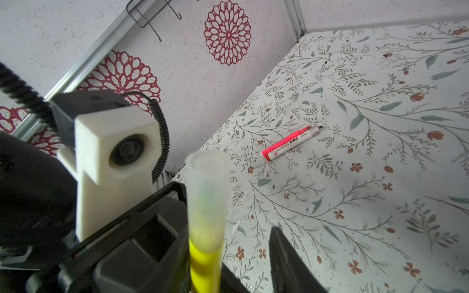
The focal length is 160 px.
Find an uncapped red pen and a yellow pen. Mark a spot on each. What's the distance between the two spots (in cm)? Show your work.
Uncapped red pen: at (289, 143), depth ≈ 35.6 cm
Yellow pen: at (205, 266), depth ≈ 6.8 cm
Gap across the image ≈ 14.1 cm
Depth gap = 35.6 − 6.8 = 28.8 cm
Total distance = √(gap across the image² + depth gap²) = √(14.1² + 28.8²) = 32.1 cm
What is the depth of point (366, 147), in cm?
27.8
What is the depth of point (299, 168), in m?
0.330
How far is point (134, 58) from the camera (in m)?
0.460
